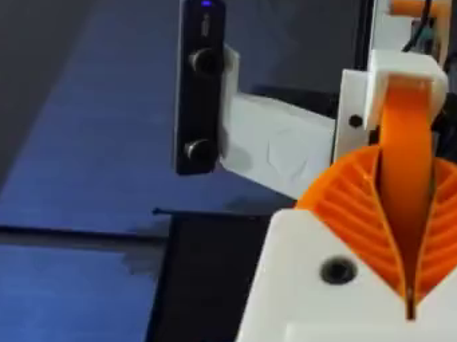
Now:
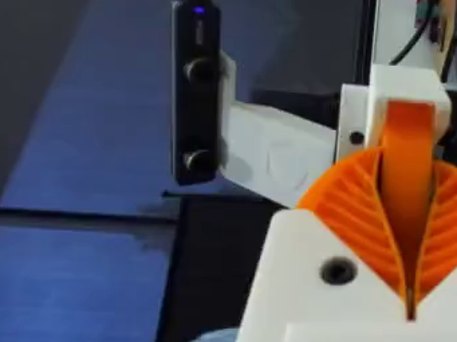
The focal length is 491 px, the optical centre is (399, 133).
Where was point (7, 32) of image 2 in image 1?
[4, 49]
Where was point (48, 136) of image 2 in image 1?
[41, 152]
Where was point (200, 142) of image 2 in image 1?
[201, 133]
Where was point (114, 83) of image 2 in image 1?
[109, 101]
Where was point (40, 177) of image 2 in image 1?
[30, 194]
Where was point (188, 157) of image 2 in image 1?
[189, 147]
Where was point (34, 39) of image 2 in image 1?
[30, 56]
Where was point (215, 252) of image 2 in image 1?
[205, 271]
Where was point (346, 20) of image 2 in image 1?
[342, 41]
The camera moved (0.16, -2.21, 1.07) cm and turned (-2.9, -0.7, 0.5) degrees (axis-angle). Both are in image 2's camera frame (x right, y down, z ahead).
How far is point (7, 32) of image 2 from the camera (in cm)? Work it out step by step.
Same point in image 1: (4, 49)
Lens distortion: small
With the camera's turn undone = (4, 49) rotated by (2.9, 0.7, -0.5) degrees = (9, 28)
Shift in y = 28 − 32 = -4 px, too small to triangulate
Depth ≈ 211.9 cm
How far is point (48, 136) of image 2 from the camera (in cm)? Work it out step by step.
Same point in image 1: (41, 152)
Lens distortion: small
With the camera's turn undone = (41, 152) rotated by (2.9, 0.7, -0.5) degrees = (50, 130)
Shift in y = 130 − 136 = -6 px, too small to triangulate
Depth ≈ 208.5 cm
